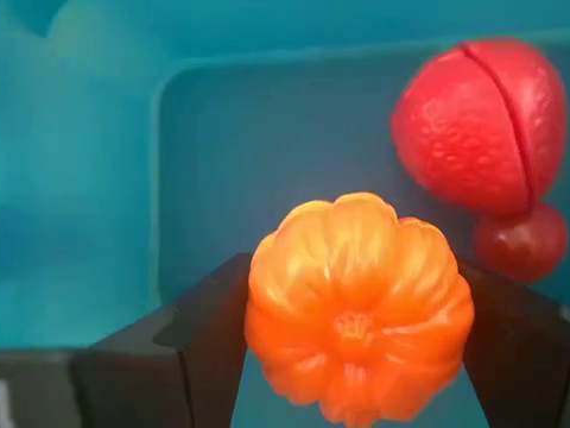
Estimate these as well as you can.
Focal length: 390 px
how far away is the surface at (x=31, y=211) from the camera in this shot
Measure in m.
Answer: Roughly 0.114 m from the viewpoint.
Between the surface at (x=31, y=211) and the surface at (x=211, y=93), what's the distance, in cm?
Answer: It's about 7.6 cm.
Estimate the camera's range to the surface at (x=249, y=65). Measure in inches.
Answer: I'd say 5.9 in.
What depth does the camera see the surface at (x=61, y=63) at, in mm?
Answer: Roughly 119 mm.
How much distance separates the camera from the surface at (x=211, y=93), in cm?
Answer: Approximately 15.4 cm.
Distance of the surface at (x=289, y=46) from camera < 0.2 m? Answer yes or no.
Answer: Yes.
